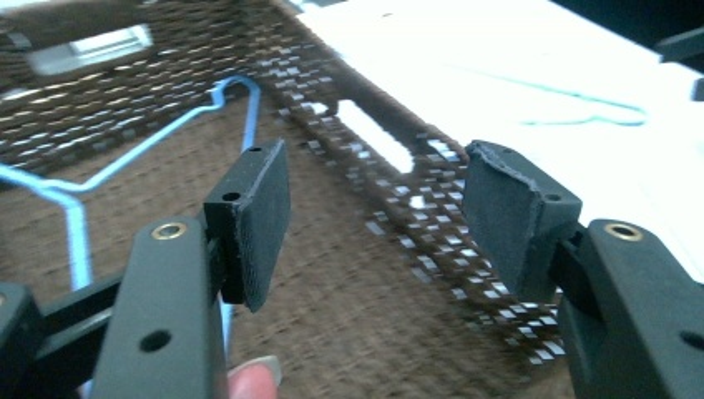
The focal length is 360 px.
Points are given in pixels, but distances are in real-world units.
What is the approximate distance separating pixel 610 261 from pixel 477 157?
1.97 inches

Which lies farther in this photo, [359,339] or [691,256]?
[691,256]

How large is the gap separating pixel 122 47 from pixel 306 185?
18.6 centimetres

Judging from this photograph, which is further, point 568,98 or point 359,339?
point 568,98

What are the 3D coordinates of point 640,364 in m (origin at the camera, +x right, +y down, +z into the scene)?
(0.041, 0.024, 0.051)

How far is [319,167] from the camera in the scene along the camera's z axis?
1.079ft

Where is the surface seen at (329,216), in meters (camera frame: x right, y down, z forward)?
(-0.019, 0.014, 0.298)

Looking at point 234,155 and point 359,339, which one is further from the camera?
point 234,155

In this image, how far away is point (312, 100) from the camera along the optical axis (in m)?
0.297

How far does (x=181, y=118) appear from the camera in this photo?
34.8cm

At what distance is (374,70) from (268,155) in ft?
1.219

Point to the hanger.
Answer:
[161,135]

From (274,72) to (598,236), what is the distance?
0.312 m

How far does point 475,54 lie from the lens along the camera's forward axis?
19.03 inches

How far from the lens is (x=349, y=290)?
26.1 centimetres

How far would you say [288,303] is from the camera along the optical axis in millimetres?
251

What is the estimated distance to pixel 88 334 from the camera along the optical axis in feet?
0.206

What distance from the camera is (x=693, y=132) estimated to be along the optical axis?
0.423 m
